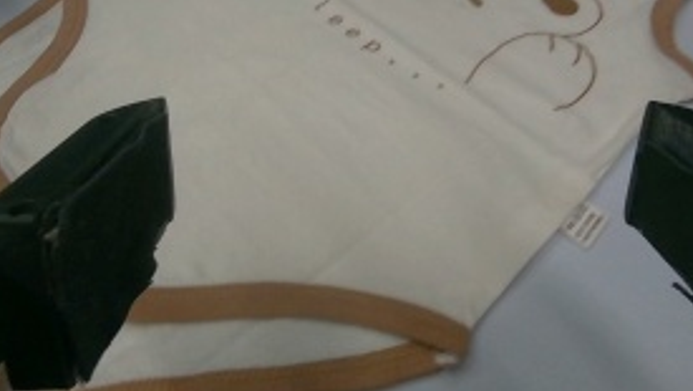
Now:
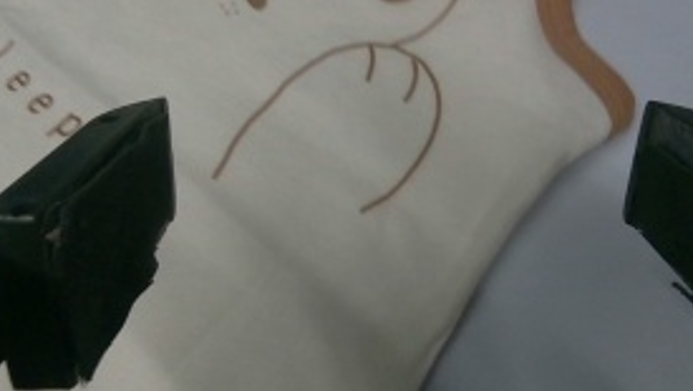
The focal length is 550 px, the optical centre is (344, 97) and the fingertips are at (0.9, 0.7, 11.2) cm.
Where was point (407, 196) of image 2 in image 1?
[580, 107]
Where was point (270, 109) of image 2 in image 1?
[494, 56]
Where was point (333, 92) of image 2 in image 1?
[530, 54]
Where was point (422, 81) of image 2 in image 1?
[583, 56]
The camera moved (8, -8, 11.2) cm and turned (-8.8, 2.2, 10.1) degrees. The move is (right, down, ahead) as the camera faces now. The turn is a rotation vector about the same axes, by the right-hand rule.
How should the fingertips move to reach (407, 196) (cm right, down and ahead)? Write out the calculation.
In image 1: (580, 107)
Lens distortion: small
With the camera's turn undone = (580, 107) rotated by (8.8, -2.2, -10.1) degrees = (549, -17)
Parallax in y = -17 − 196 = -213 px
Pixels from centre = -17 − 97 = -114 px
Depth = (focal length × move down − pixels from centre × move ahead) ÷ parallax = (550 × (-8) − (-114) × 11.2) ÷ (-213) = (-4400 − (-1276.8)) ÷ (-213) = -3123.2 ÷ (-213) = 14.7 cm
Right of the camera = (x − centre x) × depth ÷ focal length = (407 − 344) × 14.7 ÷ 550 = 1.7 cm
Down from the camera = (y − centre y) × depth ÷ focal length = (196 − 97) × 14.7 ÷ 550 = 2.6 cm
Offset = (right, down, depth) − fingertips = (1.7, 2.6, 14.7) − (0.9, 0.7, 11.2) = (0.8, 1.9, 3.5) cm
Is that point where the fingertips would close? no
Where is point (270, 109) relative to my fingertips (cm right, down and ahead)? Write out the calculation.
In image 1: (494, 56)
Lens distortion: small
With the camera's turn undone = (494, 56) rotated by (8.8, -2.2, -10.1) degrees = (458, -54)
Parallax in x = 458 − 270 = 188 px
Pixels from centre = 458 − 344 = 114 px
Depth = (focal length × move right − pixels from centre × move ahead) ÷ parallax = (550 × 8 − 114 × 11.2) ÷ 188 = (4400 − 1276.8) ÷ 188 = 3123.2 ÷ 188 = 16.6 cm
Right of the camera = (x − centre x) × depth ÷ focal length = (270 − 344) × 16.6 ÷ 550 = -2.2 cm
Down from the camera = (y − centre y) × depth ÷ focal length = (109 − 97) × 16.6 ÷ 550 = 0.4 cm
Offset = (right, down, depth) − fingertips = (-2.2, 0.4, 16.6) − (0.9, 0.7, 11.2) = (-3.1, -0.3, 5.4) cm
Is that point where the fingertips would close? no
